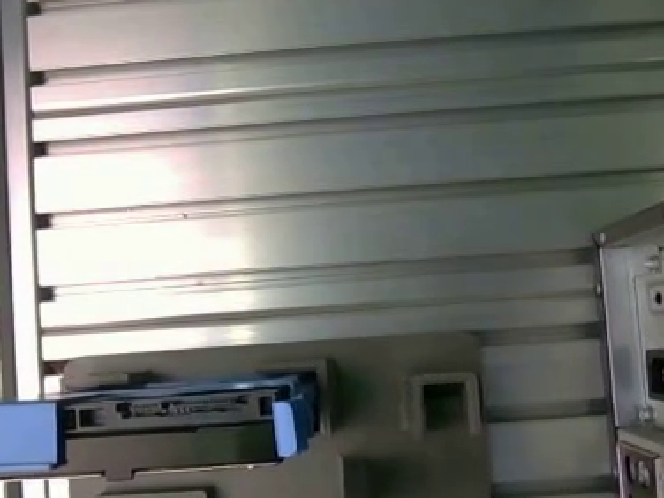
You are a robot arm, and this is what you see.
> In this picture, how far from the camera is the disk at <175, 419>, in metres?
roughly 0.21 m
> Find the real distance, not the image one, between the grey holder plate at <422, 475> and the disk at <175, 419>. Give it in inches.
roughly 7 in
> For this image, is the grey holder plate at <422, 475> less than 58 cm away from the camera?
yes
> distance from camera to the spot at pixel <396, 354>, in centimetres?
roughly 36 cm
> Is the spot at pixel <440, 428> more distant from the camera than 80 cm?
no
